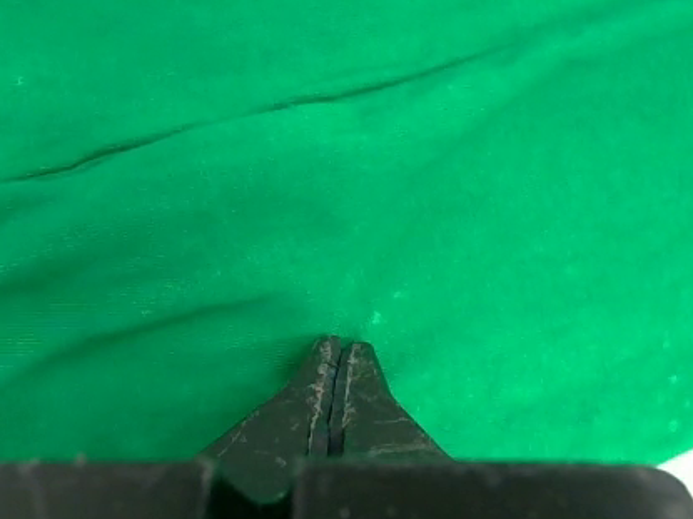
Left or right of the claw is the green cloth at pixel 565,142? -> Right.
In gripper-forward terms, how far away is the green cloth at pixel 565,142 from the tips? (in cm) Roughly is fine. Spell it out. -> Four centimetres.
